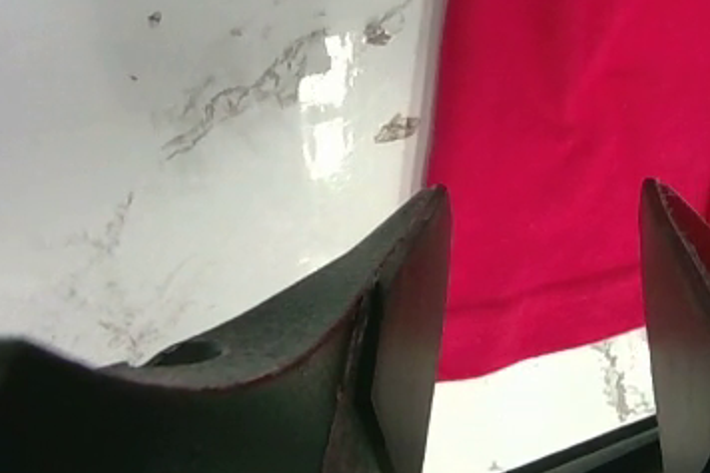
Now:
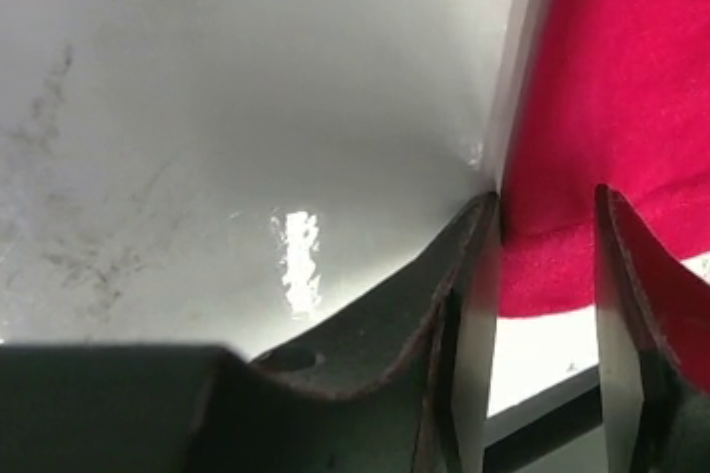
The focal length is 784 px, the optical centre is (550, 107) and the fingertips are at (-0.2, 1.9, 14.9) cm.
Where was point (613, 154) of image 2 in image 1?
[492, 256]
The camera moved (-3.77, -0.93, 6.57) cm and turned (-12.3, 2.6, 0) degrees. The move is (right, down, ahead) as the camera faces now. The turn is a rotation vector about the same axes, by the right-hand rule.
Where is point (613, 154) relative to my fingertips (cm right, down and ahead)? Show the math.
Same point in image 1: (492, 256)
Lens distortion: small
Corrected for the turn = (492, 256) rotated by (12.3, -2.6, 0) degrees = (457, 86)
Shift in x = 457 − 613 = -156 px
Pixels from centre = 457 − 550 = -93 px
Depth = (focal length × move right − pixels from centre × move ahead) / shift = (784 × (-3.77) − (-93) × 6.57) / (-156) = (-2955.68 − (-611.01)) / (-156) = -2344.67 / (-156) = 15.0 cm
Right of the camera = (x − centre x) × depth / focal length = (613 − 550) × 15.0 / 784 = 1.2 cm
Down from the camera = (y − centre y) × depth / focal length = (154 − 107) × 15.0 / 784 = 0.9 cm
From the fingertips = (right, down, depth) − fingertips = (1.2, 0.9, 15.0) − (-0.2, 1.9, 14.9) = (1.4, -1.0, 0.1) cm
Between the fingers? maybe
